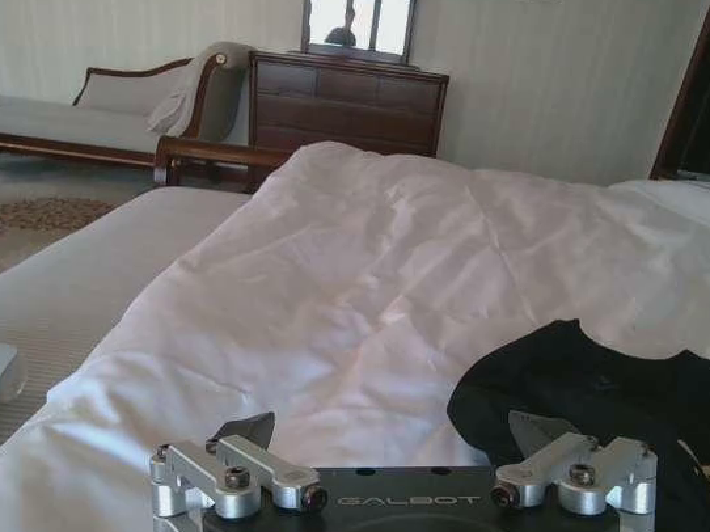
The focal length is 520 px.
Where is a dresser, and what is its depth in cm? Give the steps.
Position in the image: (381, 108)
Endpoints: (250, 100), (442, 108)
Size in the image = sqrt((442 - 250)^2 + (108 - 100)^2) = 192 px
Physical size: about 111.8 cm
Depth = focal length * physical size / size in the image = 520 * 111.8 / 192 = 302.8 cm
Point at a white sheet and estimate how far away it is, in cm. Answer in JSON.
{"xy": [341, 303], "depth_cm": 64.6}
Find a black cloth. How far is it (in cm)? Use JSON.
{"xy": [550, 381], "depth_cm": 50.6}
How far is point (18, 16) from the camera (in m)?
3.25
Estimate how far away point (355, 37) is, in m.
3.23
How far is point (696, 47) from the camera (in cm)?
313.3
